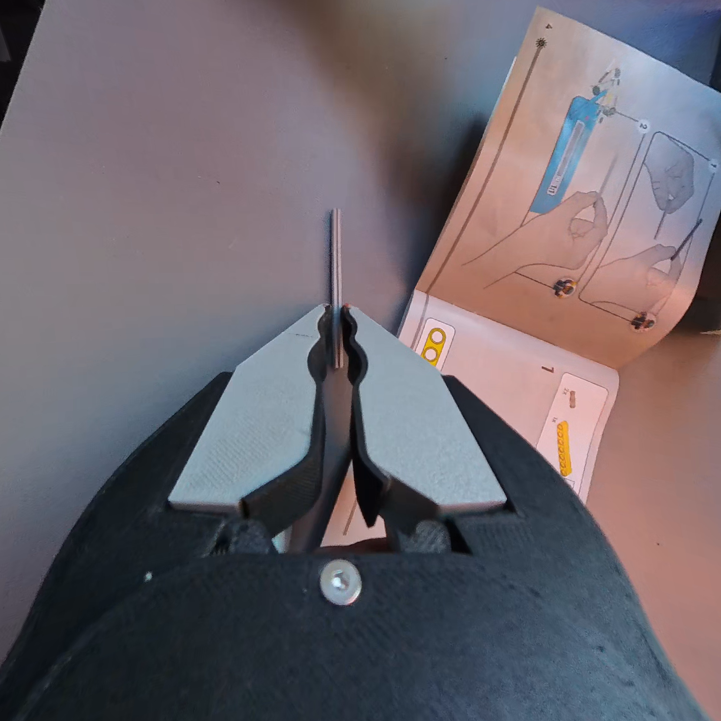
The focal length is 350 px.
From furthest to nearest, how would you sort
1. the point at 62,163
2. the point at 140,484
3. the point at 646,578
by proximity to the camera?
1. the point at 646,578
2. the point at 62,163
3. the point at 140,484

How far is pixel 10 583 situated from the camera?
126 mm

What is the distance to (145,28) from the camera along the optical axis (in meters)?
0.148

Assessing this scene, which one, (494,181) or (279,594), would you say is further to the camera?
(494,181)

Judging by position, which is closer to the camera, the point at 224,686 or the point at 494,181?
the point at 224,686

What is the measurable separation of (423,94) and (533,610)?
0.663 ft

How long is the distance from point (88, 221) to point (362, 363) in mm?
136

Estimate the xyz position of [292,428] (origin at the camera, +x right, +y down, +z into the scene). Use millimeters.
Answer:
(-15, 15, 79)

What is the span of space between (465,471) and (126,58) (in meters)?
0.217

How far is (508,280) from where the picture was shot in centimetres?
15.0

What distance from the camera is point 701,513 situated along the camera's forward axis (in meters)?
0.172

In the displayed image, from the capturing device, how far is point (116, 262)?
0.139 m

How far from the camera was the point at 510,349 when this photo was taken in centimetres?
16.2

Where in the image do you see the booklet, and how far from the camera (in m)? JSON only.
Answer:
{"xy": [598, 218], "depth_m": 0.143}

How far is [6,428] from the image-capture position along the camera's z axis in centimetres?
12.9

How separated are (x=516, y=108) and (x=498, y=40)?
80 millimetres

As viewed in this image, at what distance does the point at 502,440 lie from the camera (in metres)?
0.080

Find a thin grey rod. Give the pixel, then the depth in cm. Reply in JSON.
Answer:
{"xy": [335, 258], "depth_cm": 15.1}

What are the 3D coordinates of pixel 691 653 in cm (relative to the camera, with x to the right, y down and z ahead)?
(14.0, 12.4, 16.6)
